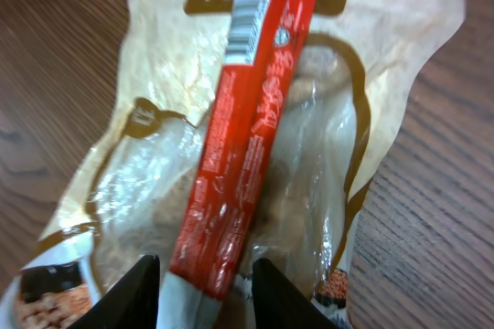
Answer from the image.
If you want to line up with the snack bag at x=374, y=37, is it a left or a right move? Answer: right
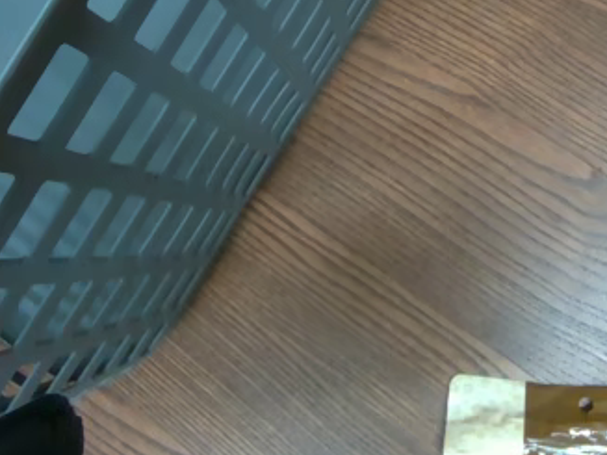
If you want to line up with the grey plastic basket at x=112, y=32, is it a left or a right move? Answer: left
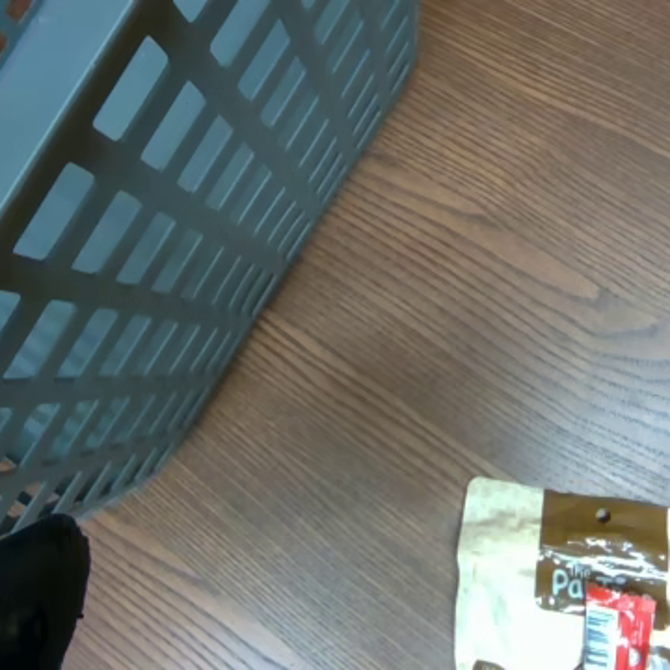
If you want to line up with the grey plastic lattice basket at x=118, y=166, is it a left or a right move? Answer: left
